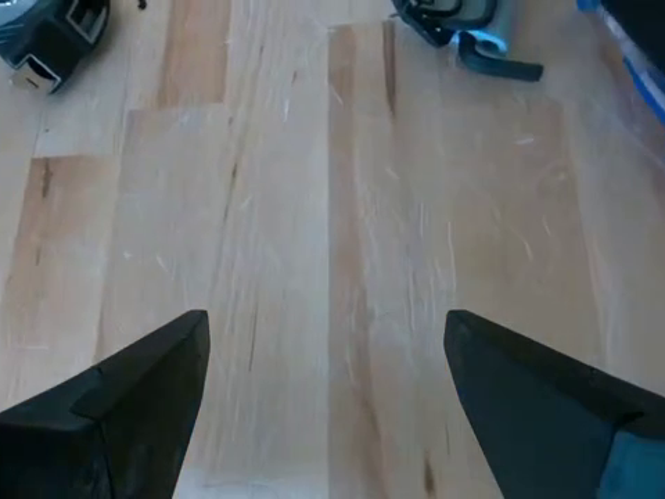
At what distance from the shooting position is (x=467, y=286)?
15.7cm

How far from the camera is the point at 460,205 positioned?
0.166m

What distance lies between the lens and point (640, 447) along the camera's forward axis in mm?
58

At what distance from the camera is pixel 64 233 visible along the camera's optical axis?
0.173 metres

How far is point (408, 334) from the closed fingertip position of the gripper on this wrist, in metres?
0.051

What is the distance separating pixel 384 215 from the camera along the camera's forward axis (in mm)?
166

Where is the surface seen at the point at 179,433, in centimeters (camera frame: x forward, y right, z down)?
(8.4, -3.0, 3.5)

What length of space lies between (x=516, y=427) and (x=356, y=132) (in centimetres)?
12.5

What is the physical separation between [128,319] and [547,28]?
0.649 feet

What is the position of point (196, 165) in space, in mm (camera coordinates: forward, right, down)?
(178, -55, -34)

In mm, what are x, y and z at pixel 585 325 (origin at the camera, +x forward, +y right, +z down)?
(151, 81, 24)

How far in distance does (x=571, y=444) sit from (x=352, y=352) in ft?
0.292

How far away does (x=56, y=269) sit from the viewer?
0.555 ft

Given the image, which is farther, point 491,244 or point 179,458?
point 491,244

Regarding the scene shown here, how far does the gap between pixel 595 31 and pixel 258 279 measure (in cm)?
16.1

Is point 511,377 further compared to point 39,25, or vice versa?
point 39,25

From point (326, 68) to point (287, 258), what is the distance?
0.082 meters

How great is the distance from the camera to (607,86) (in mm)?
175

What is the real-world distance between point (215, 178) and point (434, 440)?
0.402 feet

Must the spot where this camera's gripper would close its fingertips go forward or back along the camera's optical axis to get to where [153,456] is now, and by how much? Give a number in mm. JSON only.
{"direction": "back", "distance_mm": 38}

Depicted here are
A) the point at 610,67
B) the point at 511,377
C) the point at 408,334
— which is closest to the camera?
the point at 511,377

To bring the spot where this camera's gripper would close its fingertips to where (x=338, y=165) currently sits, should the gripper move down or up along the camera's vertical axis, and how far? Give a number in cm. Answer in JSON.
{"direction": "up", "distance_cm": 5.2}

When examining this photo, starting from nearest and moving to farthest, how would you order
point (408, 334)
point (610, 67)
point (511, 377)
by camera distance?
1. point (511, 377)
2. point (408, 334)
3. point (610, 67)

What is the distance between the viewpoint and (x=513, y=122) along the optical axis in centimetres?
17.3

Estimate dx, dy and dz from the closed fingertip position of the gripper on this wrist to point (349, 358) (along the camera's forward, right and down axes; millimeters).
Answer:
(43, 5, 17)

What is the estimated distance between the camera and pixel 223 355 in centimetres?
15.6
